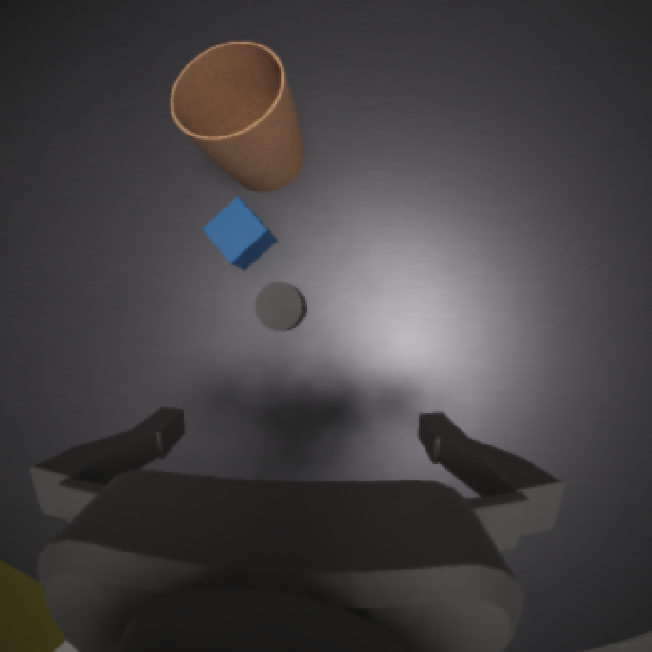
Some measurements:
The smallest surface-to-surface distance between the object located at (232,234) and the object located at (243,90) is 13mm.
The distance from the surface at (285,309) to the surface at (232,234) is 67mm.
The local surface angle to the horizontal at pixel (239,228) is 0 deg.
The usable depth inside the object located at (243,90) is 106mm.
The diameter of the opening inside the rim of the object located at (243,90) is 69mm.
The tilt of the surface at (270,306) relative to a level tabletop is 0 deg.
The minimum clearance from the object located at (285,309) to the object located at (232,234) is 26mm.
